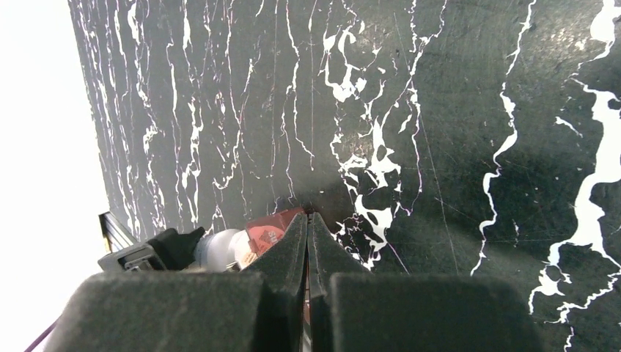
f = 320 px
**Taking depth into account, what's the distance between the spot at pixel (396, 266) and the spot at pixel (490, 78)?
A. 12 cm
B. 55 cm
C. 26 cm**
A

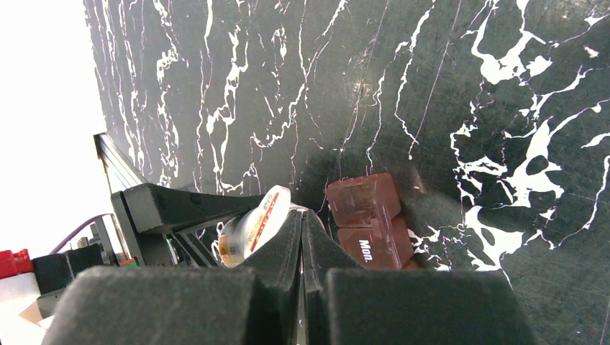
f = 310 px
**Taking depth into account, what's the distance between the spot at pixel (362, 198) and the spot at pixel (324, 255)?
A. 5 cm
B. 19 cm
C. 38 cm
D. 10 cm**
D

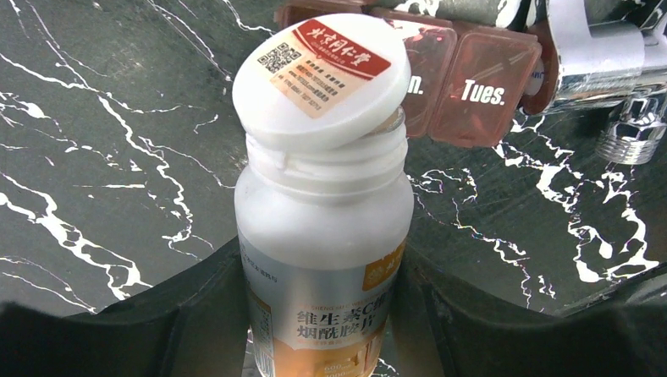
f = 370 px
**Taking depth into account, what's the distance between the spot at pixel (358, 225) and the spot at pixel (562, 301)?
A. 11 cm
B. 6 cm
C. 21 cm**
C

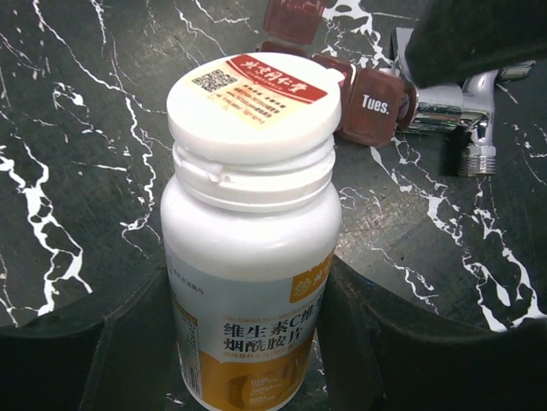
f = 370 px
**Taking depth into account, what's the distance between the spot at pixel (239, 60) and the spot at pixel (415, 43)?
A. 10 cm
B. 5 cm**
B

